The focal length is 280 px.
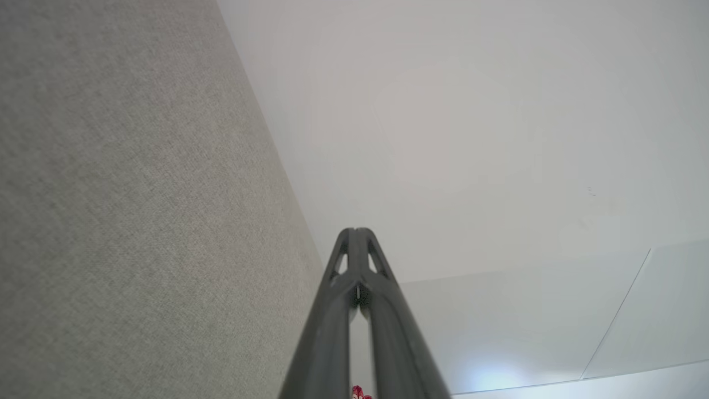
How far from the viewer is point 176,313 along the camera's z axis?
18.8 centimetres

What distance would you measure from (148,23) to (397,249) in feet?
2.347

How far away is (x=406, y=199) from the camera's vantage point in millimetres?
695

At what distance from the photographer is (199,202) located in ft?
0.736

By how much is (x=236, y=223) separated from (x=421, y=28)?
0.442 metres

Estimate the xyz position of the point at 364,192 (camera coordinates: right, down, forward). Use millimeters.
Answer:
(23, -18, 694)

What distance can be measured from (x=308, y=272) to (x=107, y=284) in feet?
1.062

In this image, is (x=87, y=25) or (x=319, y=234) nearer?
(x=87, y=25)

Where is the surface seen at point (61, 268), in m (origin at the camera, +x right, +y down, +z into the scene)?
(-0.138, 0.032, 0.128)

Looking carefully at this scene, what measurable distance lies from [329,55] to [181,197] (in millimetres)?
414

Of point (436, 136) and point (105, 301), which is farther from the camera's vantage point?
point (436, 136)

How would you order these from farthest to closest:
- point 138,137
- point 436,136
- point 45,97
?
1. point 436,136
2. point 138,137
3. point 45,97

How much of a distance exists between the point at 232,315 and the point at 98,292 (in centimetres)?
11.6

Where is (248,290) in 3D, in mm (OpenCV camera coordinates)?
(-102, 87, 273)

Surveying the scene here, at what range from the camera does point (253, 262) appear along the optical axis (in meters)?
0.291

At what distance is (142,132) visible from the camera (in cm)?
18.3

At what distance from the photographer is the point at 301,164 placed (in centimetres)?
65.7

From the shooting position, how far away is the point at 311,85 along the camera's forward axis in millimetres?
550

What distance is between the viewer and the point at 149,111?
19.1cm

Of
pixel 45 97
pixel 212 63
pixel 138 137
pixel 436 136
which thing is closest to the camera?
pixel 45 97

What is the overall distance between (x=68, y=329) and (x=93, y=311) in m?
0.013

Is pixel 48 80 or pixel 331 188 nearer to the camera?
pixel 48 80

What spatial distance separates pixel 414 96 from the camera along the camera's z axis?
546 mm
